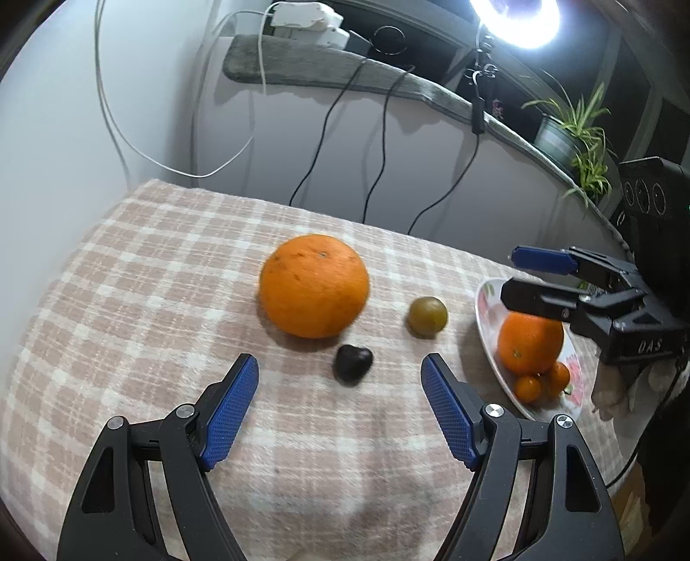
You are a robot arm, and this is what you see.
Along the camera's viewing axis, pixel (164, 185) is 0.25 metres out.
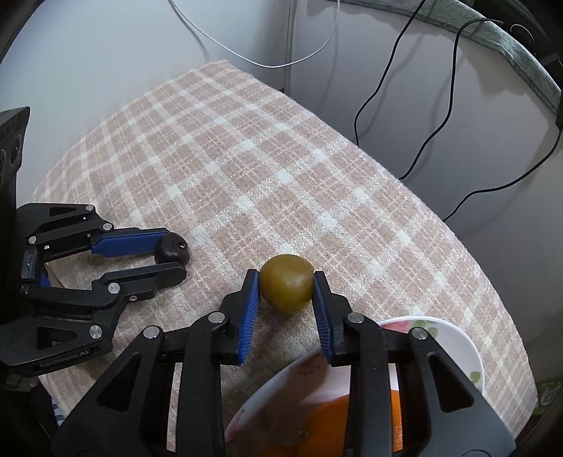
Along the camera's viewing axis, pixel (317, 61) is 0.33 metres out.
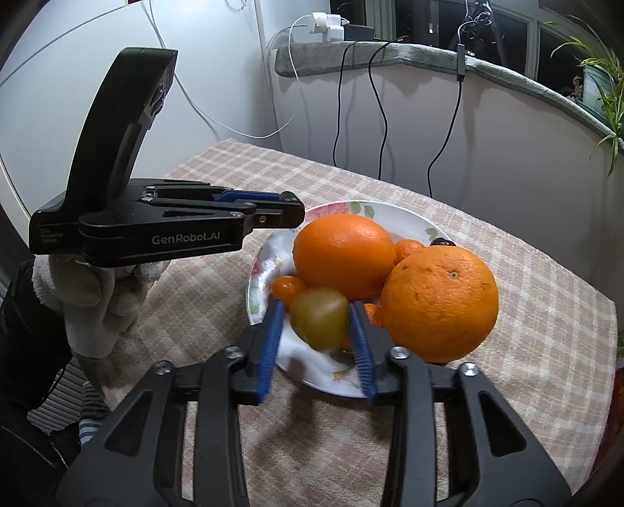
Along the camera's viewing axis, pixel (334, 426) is 0.13 metres out.
